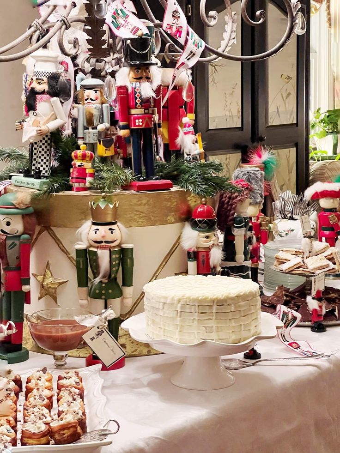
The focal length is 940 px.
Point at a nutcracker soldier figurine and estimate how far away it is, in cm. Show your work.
Position in the image: (104, 267)
Endpoints: (102, 195), (109, 368)
Apparent size = sqrt((109 - 102)**2 + (368 - 195)**2) = 173 px
True size ~ 36.4 cm
Depth = focal length * true size / apparent size = 940 * 36.4 / 173 = 197.8 cm
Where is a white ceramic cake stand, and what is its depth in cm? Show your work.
Position in the image: (202, 354)
Endpoints: (121, 326), (275, 336)
Apparent size = sqrt((275 - 121)**2 + (336 - 326)**2) = 154 px
True size ~ 30.3 cm
Depth = focal length * true size / apparent size = 940 * 30.3 / 154 = 184.9 cm
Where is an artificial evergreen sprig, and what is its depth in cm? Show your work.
Position in the image: (196, 176)
Endpoints: (155, 167), (239, 190)
Apparent size = sqrt((239 - 155)**2 + (190 - 167)**2) = 87 px
True size ~ 19.8 cm
Depth = focal length * true size / apparent size = 940 * 19.8 / 87 = 213.9 cm
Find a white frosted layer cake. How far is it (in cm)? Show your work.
Position in the image: (203, 309)
Endpoints: (144, 307), (260, 310)
Apparent size = sqrt((260 - 144)**2 + (310 - 307)**2) = 116 px
True size ~ 22.0 cm
Depth = focal length * true size / apparent size = 940 * 22.0 / 116 = 178.3 cm
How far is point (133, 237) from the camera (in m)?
2.05
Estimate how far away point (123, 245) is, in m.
1.99
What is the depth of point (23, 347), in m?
2.05
